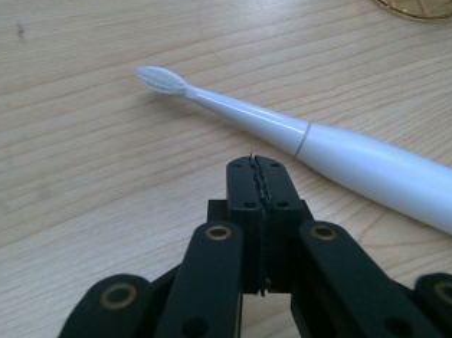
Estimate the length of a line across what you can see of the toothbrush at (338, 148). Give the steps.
Actual size ≈ 2.1 cm
Edge pixels: (327, 176), (346, 131)
Apparent size = √((346 - 327)² + (176 - 131)²) = 49 px
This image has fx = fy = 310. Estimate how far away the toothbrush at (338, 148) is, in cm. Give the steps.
Distance = focal length · actual size / apparent size = 310 · 2.1 / 49 = 13.3 cm
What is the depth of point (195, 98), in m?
0.143
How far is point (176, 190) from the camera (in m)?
0.137
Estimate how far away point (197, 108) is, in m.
0.157
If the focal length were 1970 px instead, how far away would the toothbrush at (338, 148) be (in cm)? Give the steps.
Distance = focal length · actual size / apparent size = 1970 · 2.1 / 49 = 84.4 cm
